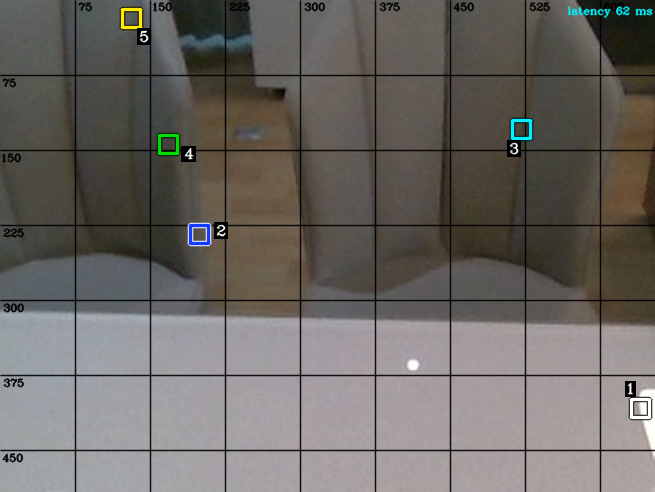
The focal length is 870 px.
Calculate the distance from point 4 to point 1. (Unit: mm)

743

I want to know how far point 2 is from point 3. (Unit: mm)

479

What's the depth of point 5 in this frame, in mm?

1172

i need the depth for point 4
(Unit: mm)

1193

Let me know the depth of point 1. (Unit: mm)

675

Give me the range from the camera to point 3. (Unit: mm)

1213

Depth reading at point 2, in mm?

1273

